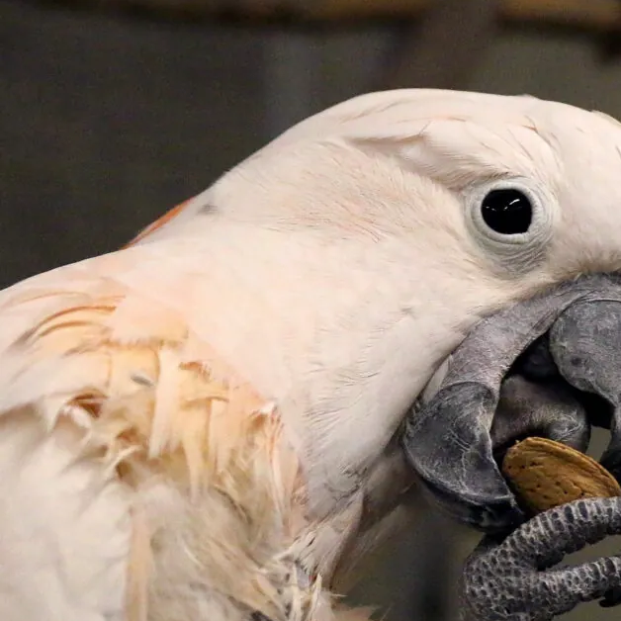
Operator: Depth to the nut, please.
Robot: 0.339 m.
